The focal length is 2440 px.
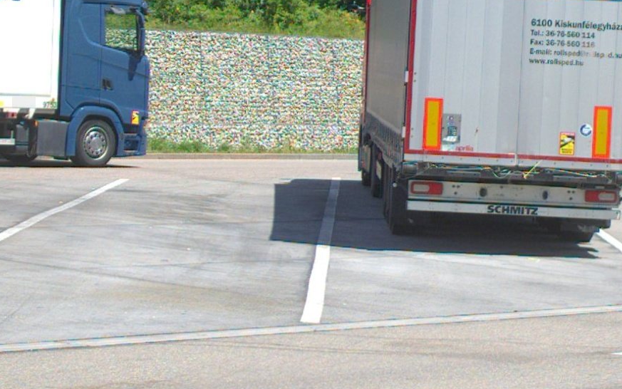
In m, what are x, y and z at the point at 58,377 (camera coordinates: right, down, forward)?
(-1.52, 1.09, 14.71)

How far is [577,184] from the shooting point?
28.6 metres

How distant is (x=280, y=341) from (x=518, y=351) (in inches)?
71.4

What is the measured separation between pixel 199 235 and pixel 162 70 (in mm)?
17767

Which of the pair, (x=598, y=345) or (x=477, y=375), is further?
(x=598, y=345)

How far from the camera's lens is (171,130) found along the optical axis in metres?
51.9

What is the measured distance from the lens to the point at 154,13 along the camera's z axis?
147ft

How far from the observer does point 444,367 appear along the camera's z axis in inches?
606

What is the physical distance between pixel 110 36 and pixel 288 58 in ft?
35.0

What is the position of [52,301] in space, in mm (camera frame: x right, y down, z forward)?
(-2101, 864, 19903)

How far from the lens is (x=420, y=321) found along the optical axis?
1940cm

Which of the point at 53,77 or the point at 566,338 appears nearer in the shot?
the point at 566,338

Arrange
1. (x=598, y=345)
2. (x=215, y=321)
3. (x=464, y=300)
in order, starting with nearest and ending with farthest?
(x=598, y=345)
(x=215, y=321)
(x=464, y=300)

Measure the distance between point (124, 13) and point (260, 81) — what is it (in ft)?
32.1

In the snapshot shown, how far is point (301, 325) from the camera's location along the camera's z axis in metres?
19.0

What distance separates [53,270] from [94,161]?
22107mm

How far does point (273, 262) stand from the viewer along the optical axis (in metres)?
24.4

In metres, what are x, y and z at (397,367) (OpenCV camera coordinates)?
(0.54, 1.09, 15.36)

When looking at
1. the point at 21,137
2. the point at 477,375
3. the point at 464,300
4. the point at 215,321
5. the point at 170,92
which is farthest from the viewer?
the point at 170,92

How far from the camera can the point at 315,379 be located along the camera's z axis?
48.3 feet

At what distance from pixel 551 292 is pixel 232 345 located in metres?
6.24

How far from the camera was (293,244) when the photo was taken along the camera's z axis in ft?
88.7

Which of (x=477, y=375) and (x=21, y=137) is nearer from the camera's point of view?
(x=477, y=375)
